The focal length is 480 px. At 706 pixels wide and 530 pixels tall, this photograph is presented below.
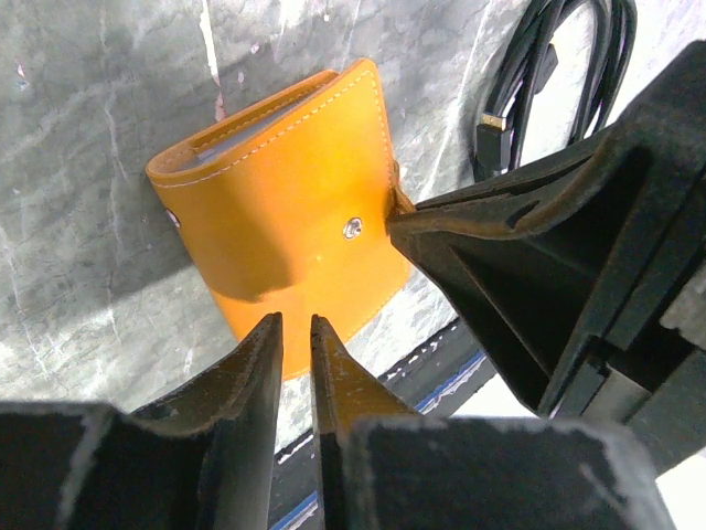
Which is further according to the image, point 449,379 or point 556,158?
point 449,379

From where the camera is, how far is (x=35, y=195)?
0.12 meters

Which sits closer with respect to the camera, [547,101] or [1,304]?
[1,304]

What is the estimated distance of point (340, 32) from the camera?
0.16 m

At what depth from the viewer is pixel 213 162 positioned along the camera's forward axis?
0.403ft

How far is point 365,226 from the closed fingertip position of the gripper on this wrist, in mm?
46

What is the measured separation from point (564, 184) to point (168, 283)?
12.1cm

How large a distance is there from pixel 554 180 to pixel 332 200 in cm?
6.6

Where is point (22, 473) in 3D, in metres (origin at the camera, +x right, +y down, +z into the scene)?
(-0.022, 0.014, 0.029)

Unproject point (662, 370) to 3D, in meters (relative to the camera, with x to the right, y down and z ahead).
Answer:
(0.059, 0.020, 0.095)

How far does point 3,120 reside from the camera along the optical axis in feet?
0.34

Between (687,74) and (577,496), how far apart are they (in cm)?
6.7

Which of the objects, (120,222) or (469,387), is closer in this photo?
(120,222)

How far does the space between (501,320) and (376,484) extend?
0.427 ft

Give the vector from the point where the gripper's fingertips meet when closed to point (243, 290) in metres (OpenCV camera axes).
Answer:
(-0.018, -0.010, 0.007)

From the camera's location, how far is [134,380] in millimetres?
163

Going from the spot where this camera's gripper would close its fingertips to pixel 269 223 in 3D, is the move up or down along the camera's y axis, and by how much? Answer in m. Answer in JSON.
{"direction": "up", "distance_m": 0.031}

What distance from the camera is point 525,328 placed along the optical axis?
5.31 inches

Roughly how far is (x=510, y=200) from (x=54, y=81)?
0.12m

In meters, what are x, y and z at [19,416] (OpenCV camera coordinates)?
(-0.024, 0.011, 0.032)

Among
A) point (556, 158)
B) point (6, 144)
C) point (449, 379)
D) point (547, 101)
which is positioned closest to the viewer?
point (6, 144)

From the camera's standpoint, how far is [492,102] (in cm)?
22.9

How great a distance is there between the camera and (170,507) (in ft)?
0.16

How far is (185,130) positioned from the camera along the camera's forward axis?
136mm

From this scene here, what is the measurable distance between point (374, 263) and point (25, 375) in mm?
123

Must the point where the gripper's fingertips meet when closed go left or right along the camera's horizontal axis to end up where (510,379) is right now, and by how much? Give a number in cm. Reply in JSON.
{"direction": "right", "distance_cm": 6.5}

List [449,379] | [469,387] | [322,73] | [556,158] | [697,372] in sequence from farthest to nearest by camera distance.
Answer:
[469,387]
[449,379]
[322,73]
[556,158]
[697,372]
